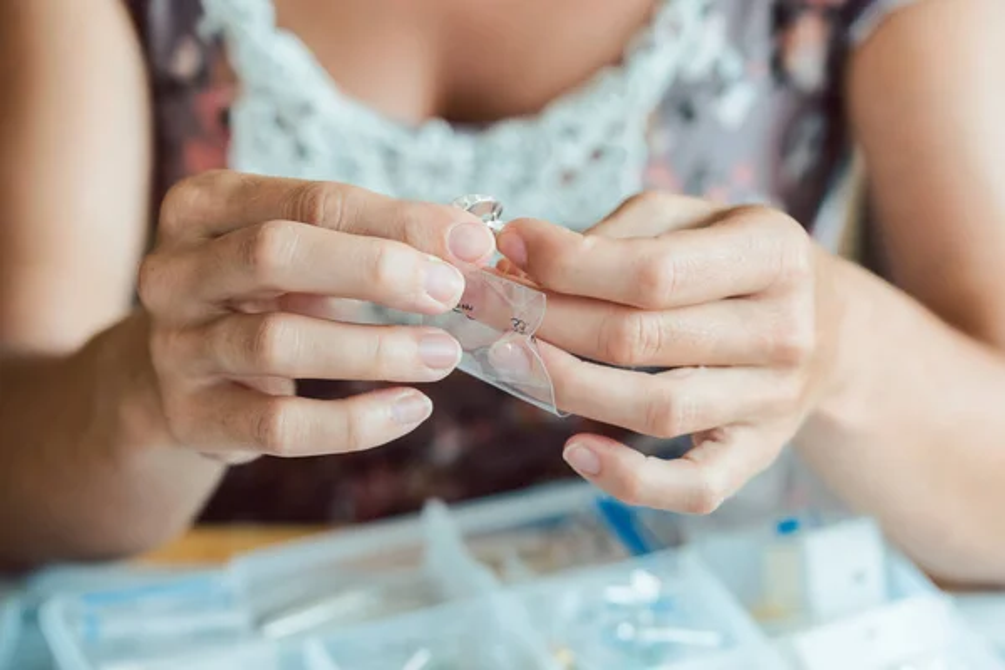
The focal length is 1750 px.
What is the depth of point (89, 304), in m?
0.607
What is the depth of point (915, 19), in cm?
58.8
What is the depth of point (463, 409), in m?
0.658
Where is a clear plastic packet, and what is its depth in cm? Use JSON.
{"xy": [499, 324], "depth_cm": 45.2}
